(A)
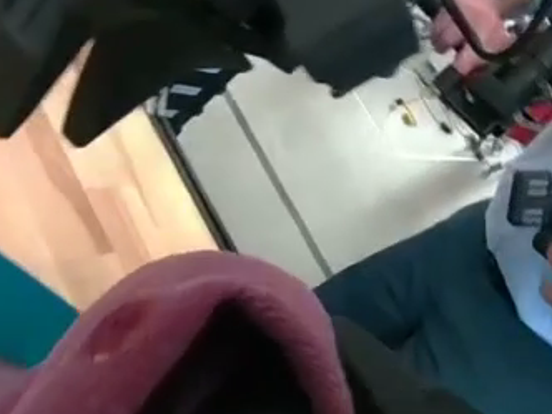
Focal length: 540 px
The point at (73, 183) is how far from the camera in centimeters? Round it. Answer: around 34cm
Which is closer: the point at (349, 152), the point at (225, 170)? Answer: the point at (225, 170)
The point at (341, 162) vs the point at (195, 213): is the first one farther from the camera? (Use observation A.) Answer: yes
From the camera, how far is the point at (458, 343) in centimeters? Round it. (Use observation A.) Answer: around 83cm
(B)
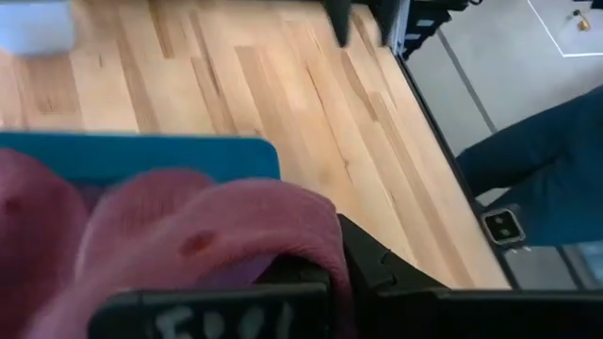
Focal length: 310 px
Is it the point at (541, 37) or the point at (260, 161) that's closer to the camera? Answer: the point at (260, 161)
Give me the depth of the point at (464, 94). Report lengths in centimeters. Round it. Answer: around 198cm
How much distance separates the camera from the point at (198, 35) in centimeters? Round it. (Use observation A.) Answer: around 21cm
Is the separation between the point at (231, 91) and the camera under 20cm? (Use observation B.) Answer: no
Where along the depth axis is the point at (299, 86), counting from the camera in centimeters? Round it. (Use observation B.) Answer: around 41cm
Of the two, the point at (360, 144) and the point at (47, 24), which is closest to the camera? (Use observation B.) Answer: the point at (47, 24)
